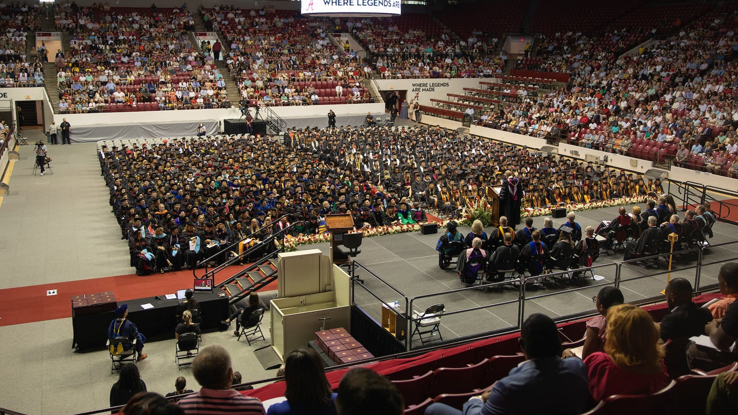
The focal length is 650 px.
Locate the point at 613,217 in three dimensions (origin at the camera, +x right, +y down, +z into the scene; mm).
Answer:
(6396, 250, 17072)

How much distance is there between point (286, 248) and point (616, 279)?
26.1 feet

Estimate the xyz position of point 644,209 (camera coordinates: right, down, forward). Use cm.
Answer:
(752, 5, 1782)

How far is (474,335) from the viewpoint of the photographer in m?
9.62

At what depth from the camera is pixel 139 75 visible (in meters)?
35.9

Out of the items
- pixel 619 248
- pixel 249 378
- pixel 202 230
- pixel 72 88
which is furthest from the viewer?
pixel 72 88

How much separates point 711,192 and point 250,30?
30.2 metres

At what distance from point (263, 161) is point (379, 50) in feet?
74.4

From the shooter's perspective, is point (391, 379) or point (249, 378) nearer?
point (391, 379)

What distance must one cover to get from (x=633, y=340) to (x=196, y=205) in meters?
15.9

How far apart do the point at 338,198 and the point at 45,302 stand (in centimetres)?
844

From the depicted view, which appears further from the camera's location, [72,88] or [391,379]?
[72,88]

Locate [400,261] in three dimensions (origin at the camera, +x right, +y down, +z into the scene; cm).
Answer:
(64, 108, 1312)

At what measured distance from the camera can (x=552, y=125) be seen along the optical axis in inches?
1269

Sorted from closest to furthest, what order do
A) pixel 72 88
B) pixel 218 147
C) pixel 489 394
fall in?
pixel 489 394 < pixel 218 147 < pixel 72 88

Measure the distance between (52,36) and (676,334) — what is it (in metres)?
40.2

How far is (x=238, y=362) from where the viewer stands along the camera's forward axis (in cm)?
1165

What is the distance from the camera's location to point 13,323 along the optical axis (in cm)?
1271

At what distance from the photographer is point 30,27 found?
3709 cm

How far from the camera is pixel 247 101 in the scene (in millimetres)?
35601

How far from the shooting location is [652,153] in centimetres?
2595

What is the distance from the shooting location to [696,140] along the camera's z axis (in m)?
25.4
